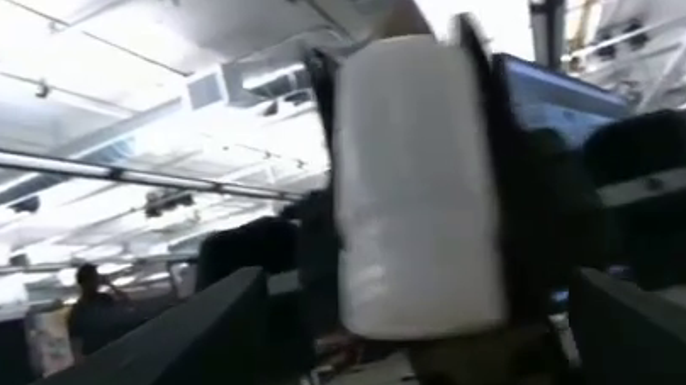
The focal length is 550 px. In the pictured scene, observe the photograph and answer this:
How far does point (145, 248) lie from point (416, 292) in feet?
16.910

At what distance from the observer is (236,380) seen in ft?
0.287

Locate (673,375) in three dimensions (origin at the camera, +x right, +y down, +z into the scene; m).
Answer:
(0.045, 0.025, 0.072)

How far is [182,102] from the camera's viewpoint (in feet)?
11.124

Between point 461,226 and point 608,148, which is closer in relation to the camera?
point 461,226

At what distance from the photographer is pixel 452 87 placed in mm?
123

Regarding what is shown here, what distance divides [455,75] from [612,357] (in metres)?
0.068

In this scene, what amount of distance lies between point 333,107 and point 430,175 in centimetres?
3.0

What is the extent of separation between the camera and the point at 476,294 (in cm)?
11.6

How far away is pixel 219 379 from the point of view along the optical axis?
81mm

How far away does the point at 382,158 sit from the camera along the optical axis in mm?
121

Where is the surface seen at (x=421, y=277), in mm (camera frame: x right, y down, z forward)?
(17, 18, 116)

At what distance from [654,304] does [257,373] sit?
0.067m

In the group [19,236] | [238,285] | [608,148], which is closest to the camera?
[238,285]

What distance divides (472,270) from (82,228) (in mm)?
5263

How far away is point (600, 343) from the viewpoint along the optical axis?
0.090 m

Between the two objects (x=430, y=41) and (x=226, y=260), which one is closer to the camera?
(x=430, y=41)

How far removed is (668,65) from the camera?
13.294ft

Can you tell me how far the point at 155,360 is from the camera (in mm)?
69

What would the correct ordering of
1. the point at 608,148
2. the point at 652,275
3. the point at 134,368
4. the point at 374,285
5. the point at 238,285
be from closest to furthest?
1. the point at 134,368
2. the point at 238,285
3. the point at 374,285
4. the point at 652,275
5. the point at 608,148

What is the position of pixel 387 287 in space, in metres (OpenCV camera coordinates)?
(0.010, 0.020, 0.117)

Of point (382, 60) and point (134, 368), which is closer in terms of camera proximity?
point (134, 368)

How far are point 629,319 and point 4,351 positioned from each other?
5.227 meters
